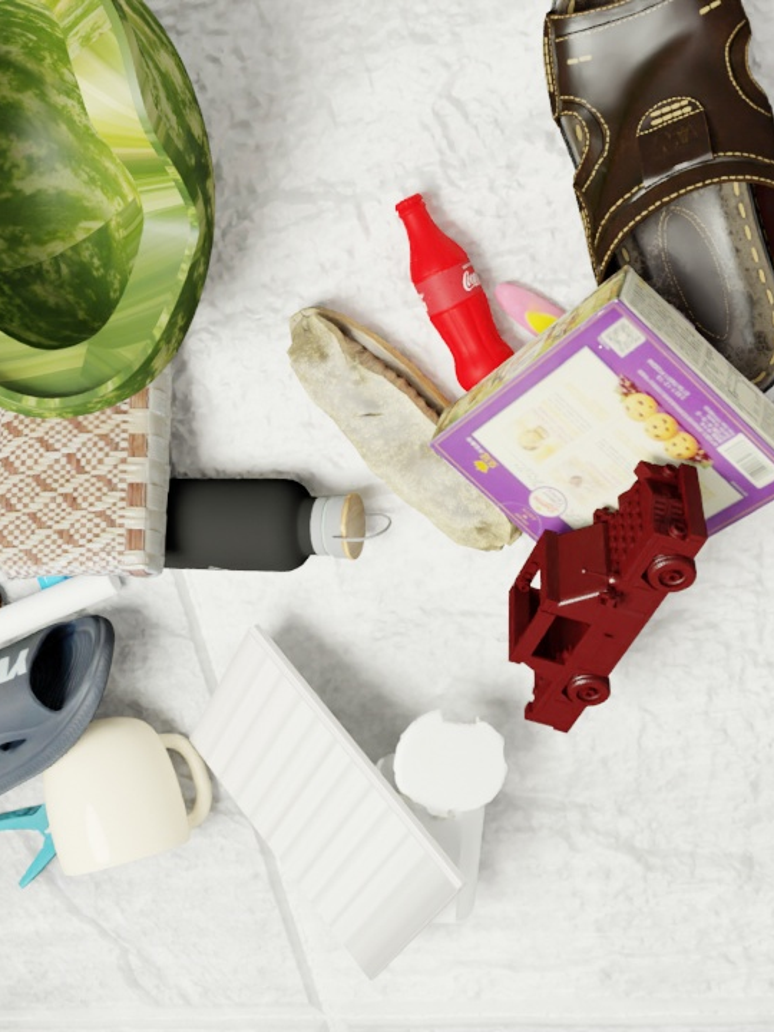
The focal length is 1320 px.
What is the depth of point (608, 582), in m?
0.696
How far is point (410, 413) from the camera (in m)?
0.784
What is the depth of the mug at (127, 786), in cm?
94.8
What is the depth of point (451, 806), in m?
0.814
